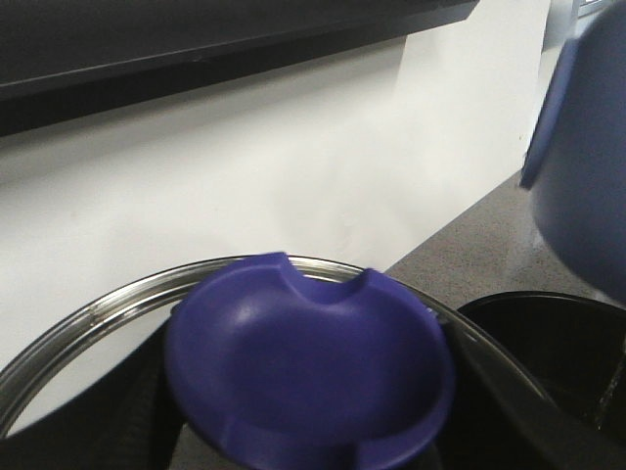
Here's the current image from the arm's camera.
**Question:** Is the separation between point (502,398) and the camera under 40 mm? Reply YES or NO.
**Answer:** NO.

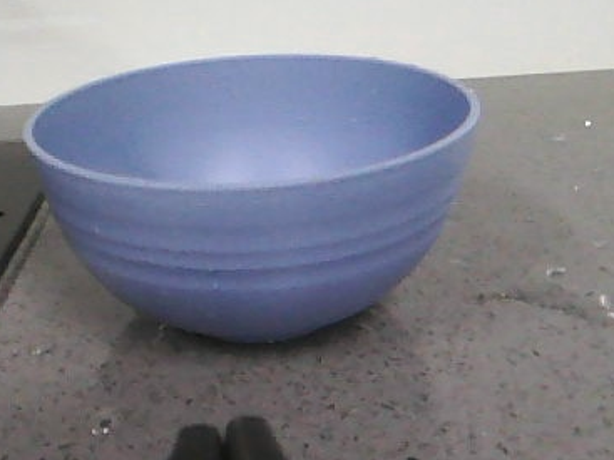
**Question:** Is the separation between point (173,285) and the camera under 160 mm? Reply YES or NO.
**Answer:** NO.

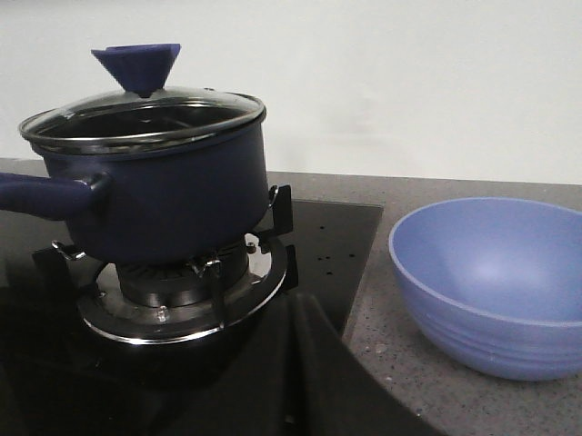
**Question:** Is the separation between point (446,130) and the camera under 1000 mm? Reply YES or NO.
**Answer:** YES.

